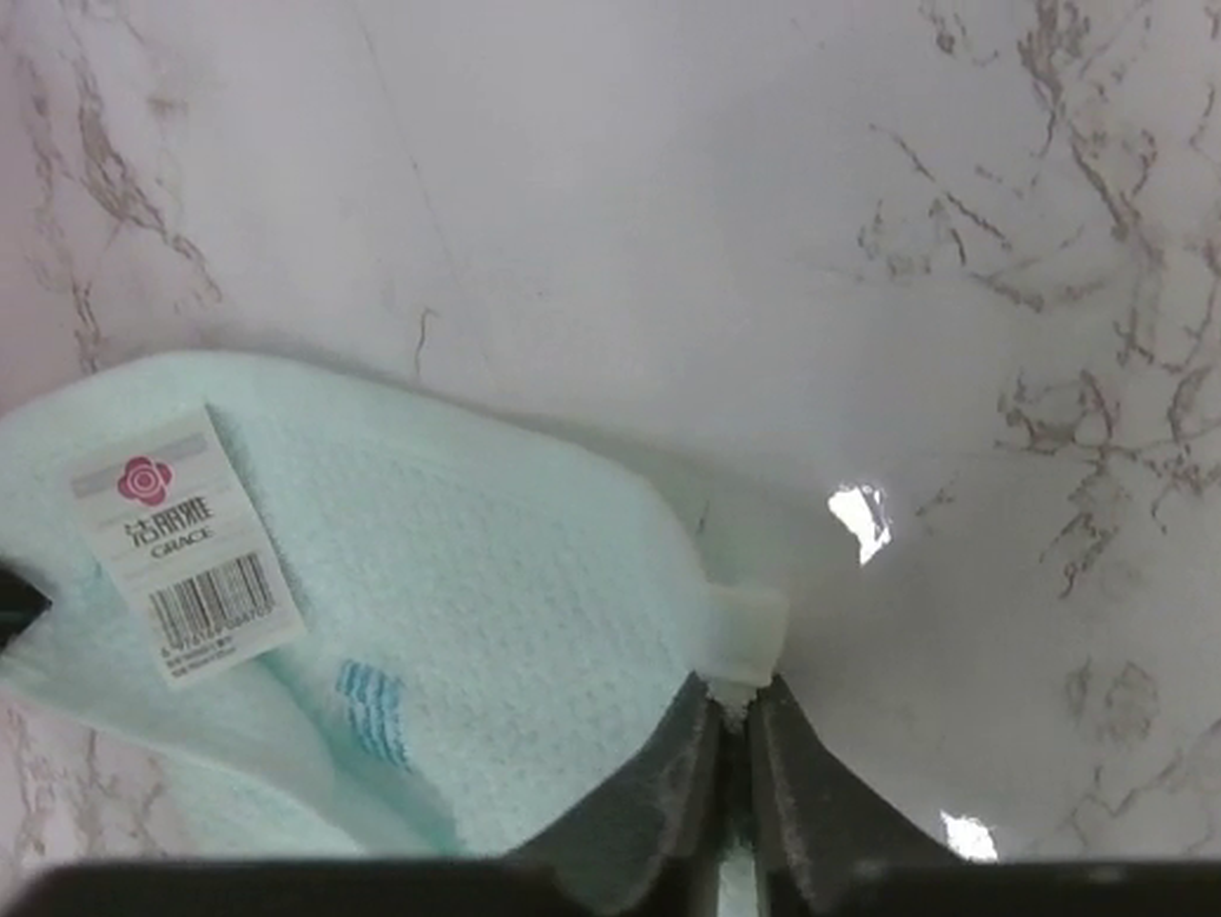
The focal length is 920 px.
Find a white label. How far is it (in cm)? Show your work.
Pixel: (173, 526)
Edge pixels: (130, 441), (239, 664)
Size in pixels = √((239 − 130)² + (664 − 441)²) = 248 px
Real size ≈ 4.8 cm
Distance from the camera = focal length × real size ÷ size in pixels = 920 × 4.8 ÷ 248 = 17.8 cm
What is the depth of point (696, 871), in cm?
7.8
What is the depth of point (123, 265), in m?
0.188
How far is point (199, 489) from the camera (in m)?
0.180
